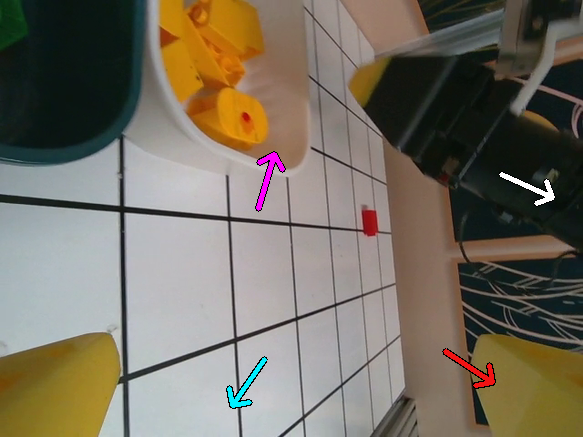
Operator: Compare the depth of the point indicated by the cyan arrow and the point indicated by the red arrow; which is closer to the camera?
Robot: The point indicated by the red arrow
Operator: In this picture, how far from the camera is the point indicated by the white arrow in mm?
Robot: 209 millimetres
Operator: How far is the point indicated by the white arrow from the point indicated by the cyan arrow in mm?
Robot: 265 millimetres
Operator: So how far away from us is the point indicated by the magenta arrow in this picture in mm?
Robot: 302 millimetres
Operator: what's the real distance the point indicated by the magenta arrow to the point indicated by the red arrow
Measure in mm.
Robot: 243 millimetres
